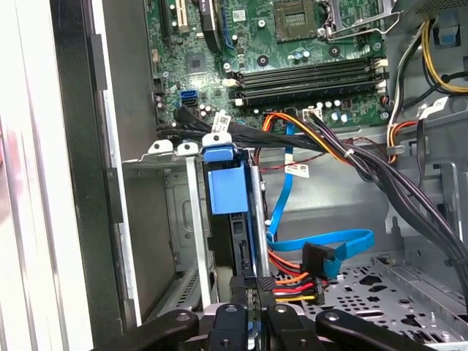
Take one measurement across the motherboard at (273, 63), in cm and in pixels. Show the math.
Real size ≈ 23.9 cm
Opposite edges: (152, 63), (387, 63)
Size in pixels = 387 - 152 = 235 px
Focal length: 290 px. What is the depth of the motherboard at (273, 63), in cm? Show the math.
Distance = focal length × real size / size in pixels = 290 × 23.9 / 235 = 29.5 cm
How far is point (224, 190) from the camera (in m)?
0.17
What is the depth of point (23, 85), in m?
0.34
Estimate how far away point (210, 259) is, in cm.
17.8
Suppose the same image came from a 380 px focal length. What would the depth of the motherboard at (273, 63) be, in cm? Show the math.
Distance = focal length × real size / size in pixels = 380 × 23.9 / 235 = 38.6 cm
